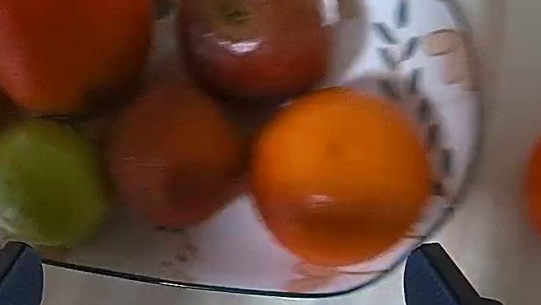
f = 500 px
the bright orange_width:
63 mm
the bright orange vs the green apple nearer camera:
the bright orange
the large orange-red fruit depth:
174 mm
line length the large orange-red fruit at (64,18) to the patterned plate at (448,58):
152 mm
